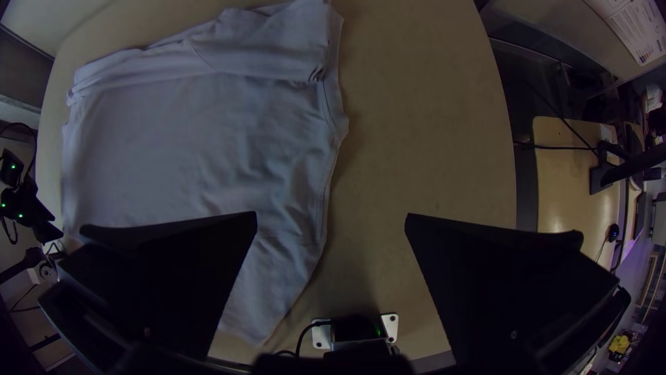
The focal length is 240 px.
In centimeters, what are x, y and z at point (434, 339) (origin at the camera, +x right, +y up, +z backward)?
(15.6, -27.6, -25.9)

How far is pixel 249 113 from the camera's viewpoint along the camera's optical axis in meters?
0.29

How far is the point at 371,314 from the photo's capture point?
0.26m

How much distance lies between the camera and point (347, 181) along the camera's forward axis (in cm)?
28.2

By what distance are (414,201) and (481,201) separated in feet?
0.35

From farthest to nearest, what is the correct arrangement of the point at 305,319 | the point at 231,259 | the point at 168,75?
1. the point at 168,75
2. the point at 305,319
3. the point at 231,259

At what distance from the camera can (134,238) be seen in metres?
0.04

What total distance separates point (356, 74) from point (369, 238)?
0.678ft

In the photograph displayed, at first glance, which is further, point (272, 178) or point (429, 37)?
point (429, 37)

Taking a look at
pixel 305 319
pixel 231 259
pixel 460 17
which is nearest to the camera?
pixel 231 259

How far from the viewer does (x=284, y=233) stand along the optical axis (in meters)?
0.27

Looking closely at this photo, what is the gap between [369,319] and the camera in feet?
0.85

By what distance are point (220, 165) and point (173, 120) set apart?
10.7 centimetres

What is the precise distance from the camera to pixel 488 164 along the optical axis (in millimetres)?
285

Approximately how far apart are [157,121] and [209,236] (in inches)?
12.59

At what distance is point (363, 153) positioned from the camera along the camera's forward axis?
0.935 feet

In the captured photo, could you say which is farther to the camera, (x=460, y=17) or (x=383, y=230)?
(x=460, y=17)

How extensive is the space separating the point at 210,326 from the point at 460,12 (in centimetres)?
47.8

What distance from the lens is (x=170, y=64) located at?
278 millimetres

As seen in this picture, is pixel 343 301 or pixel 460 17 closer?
pixel 343 301

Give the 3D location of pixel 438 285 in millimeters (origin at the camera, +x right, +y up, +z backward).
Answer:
(41, -49, -76)

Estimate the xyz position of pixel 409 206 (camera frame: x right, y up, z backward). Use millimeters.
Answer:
(96, -59, -280)

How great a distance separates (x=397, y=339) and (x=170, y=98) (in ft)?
1.58
